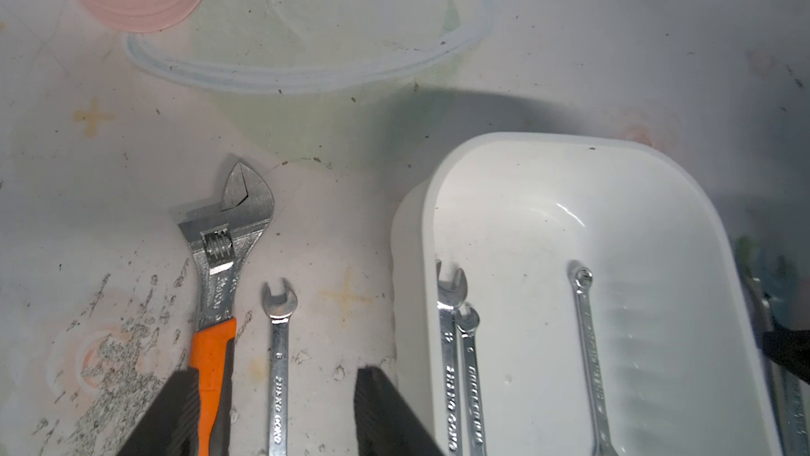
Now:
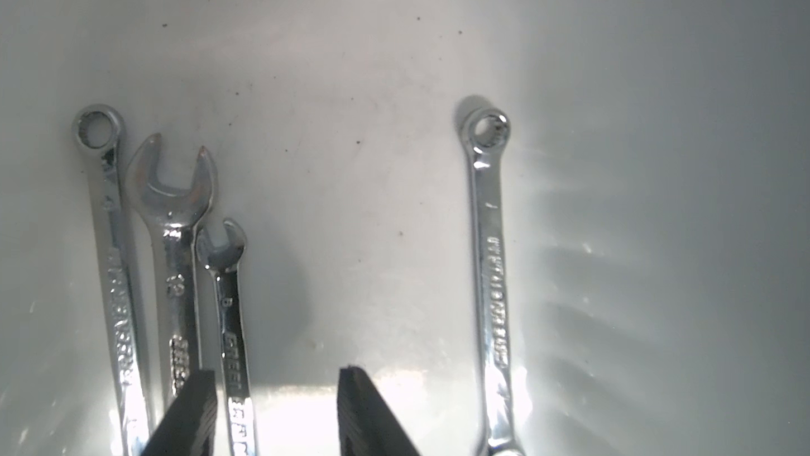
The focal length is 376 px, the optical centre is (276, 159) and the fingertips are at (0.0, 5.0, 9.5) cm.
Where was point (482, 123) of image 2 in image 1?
[579, 273]
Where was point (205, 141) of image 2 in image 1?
[457, 264]
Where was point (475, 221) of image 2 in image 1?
[580, 321]
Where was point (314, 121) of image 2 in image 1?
[504, 262]
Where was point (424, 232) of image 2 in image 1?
[557, 324]
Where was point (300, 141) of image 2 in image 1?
[498, 271]
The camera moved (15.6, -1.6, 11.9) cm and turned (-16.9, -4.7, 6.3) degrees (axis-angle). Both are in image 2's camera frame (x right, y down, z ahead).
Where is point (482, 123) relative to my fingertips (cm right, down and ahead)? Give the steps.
Same point in image 1: (579, 273)
Lens distortion: small
With the camera's turn undone = (579, 273) rotated by (16.9, 4.7, -6.3) degrees = (627, 126)
Disparity in x = 627 - 482 = 145 px
Pixels from centre = 627 - 276 = 351 px
Depth = (focal length × move right - pixels from centre × move ahead) / disparity = (376 × 15.6 - 351 × 11.9) / 145 = (5865.6 - 4176.9) / 145 = 1688.7 / 145 = 11.6 cm
Right of the camera = (x - centre x) × depth / focal length = (482 - 276) × 11.6 / 376 = 6.4 cm
Down from the camera = (y - centre y) × depth / focal length = (123 - 159) × 11.6 / 376 = -1.1 cm
From the fingertips = (right, down, depth) - fingertips = (6.4, -1.1, 11.6) - (0.0, 5.0, 9.5) = (6.4, -6.1, 2.1) cm
Between the fingers? no
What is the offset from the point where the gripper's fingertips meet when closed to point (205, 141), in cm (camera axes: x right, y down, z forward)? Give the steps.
Same point in image 1: (457, 264)
Lens distortion: small
With the camera's turn undone = (457, 264) rotated by (16.9, 4.7, -6.3) degrees = (495, 130)
Disparity in x = 495 - 205 = 290 px
Pixels from centre = 495 - 276 = 219 px
Depth = (focal length × move right - pixels from centre × move ahead) / disparity = (376 × 15.6 - 219 × 11.9) / 290 = (5865.6 - 2606.1) / 290 = 3259.5 / 290 = 11.2 cm
Right of the camera = (x - centre x) × depth / focal length = (205 - 276) × 11.2 / 376 = -2.1 cm
Down from the camera = (y - centre y) × depth / focal length = (141 - 159) × 11.2 / 376 = -0.5 cm
From the fingertips = (right, down, depth) - fingertips = (-2.1, -0.5, 11.2) - (0.0, 5.0, 9.5) = (-2.1, -5.5, 1.7) cm
Between the fingers? no
